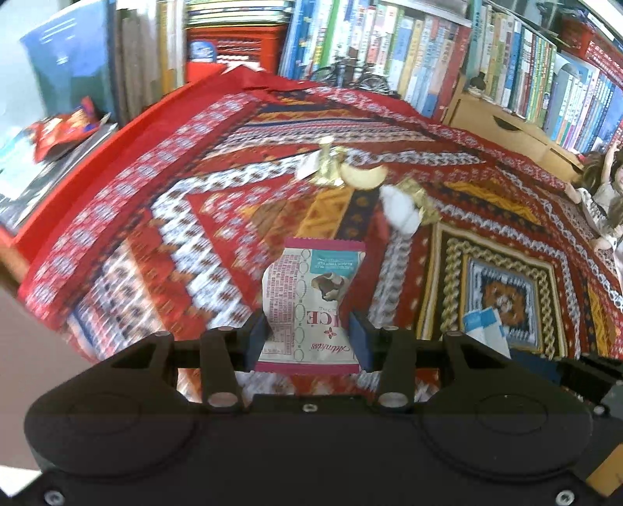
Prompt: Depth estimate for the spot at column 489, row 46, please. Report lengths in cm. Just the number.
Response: 41.8

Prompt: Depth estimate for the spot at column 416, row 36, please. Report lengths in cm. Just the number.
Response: 44.9

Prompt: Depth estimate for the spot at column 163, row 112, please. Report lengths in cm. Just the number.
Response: 38.4

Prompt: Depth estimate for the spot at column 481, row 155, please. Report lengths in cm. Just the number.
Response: 48.8

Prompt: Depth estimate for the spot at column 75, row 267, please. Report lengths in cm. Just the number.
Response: 23.2

